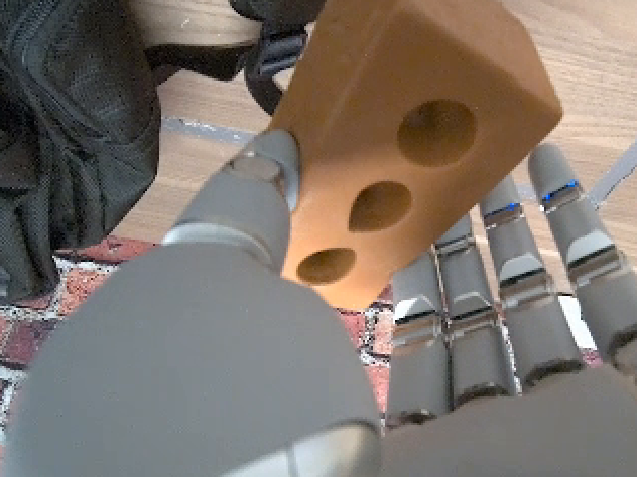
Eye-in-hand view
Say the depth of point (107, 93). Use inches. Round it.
10 inches.
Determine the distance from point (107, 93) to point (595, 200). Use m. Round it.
0.36 meters.
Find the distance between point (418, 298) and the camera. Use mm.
135 millimeters.
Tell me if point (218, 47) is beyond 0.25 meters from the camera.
Yes.
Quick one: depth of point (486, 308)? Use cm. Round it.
12 centimeters.
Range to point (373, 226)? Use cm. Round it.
14 centimeters.
